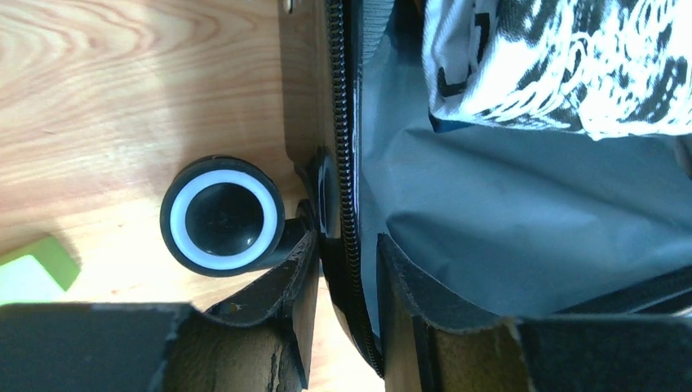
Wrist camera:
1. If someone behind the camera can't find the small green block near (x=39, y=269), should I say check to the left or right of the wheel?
left
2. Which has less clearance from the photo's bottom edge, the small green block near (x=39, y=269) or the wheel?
the small green block
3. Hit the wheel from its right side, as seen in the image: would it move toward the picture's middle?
no
